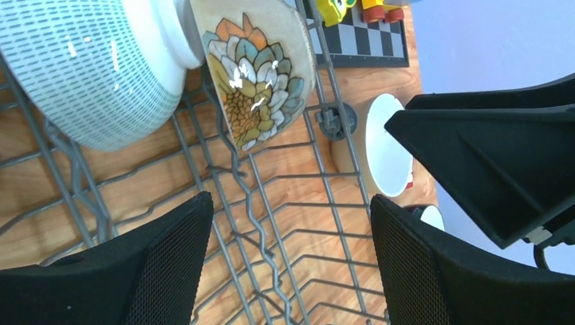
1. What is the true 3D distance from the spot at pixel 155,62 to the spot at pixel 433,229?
0.137 metres
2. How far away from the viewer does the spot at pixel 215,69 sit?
0.174 metres
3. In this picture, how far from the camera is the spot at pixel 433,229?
0.101 metres
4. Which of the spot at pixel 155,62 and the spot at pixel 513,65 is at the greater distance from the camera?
the spot at pixel 513,65
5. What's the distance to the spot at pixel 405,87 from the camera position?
0.572 metres
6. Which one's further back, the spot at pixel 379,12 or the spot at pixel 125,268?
the spot at pixel 379,12
